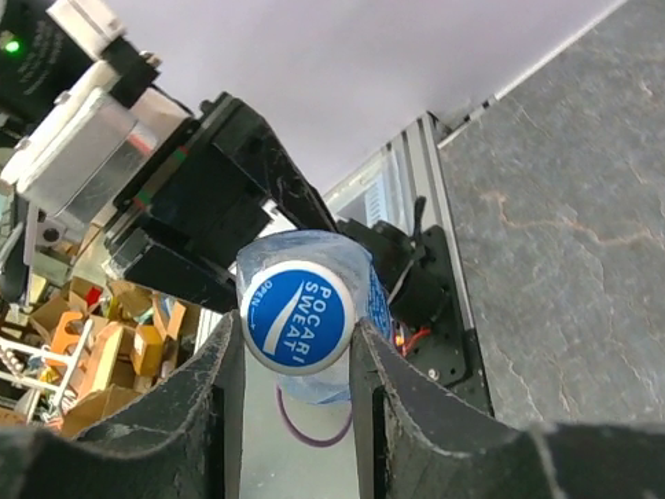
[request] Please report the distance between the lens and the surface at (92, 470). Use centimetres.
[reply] It's 3.2 cm away.
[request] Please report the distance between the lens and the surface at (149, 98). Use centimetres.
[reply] It's 20.3 cm away.
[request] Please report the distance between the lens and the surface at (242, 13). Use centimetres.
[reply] It's 66.2 cm away.
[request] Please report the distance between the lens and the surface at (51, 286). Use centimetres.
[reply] It's 525.3 cm away.
